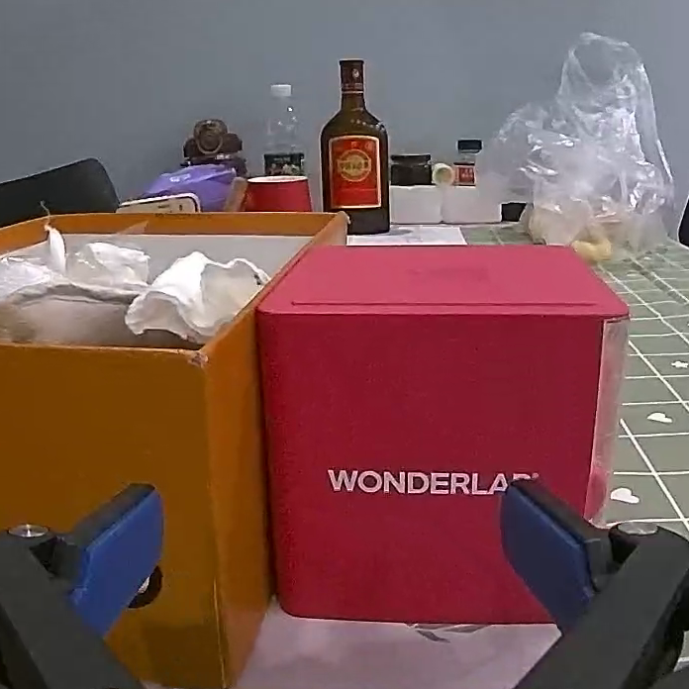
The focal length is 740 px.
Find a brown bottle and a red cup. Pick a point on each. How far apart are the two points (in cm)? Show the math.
Brown bottle: at (352, 139), depth ≈ 101.6 cm
Red cup: at (264, 192), depth ≈ 93.5 cm
Gap across the image ≈ 14.6 cm
Depth gap = 101.6 - 93.5 = 8.1 cm
Straight-line distance = √(gap across the image² + depth gap²) = √(14.6² + 8.1²) = 16.7 cm
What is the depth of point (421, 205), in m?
1.12
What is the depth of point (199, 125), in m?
1.12
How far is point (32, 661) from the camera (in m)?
0.07
